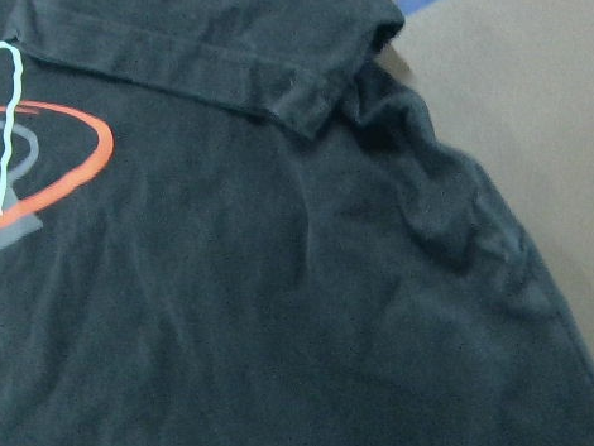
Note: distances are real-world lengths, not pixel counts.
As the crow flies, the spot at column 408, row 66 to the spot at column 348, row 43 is 3.9 cm.
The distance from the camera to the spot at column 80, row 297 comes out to 27.6 cm.
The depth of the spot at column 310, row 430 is 24.2 cm.
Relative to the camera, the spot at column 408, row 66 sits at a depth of 26.0 cm.
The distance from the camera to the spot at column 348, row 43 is 23.5 cm.
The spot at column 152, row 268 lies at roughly 26.8 cm from the camera.
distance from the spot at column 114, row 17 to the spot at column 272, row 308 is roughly 15.9 cm
